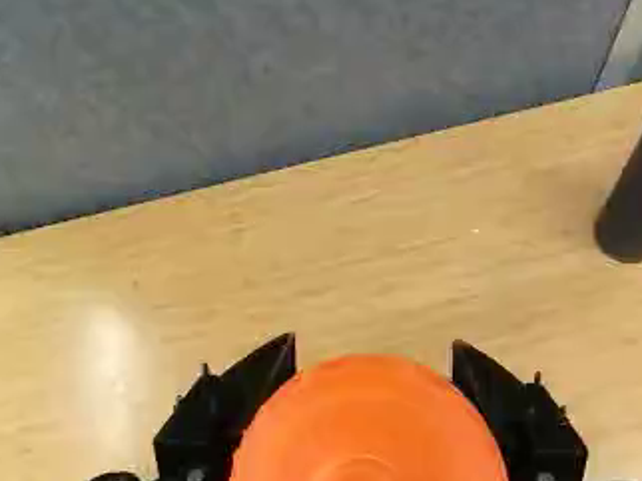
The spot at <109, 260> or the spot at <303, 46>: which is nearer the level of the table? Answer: the spot at <109, 260>
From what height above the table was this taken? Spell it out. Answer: fifty centimetres
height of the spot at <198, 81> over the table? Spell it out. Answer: fourteen centimetres
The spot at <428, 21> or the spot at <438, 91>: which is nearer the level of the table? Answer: the spot at <438, 91>
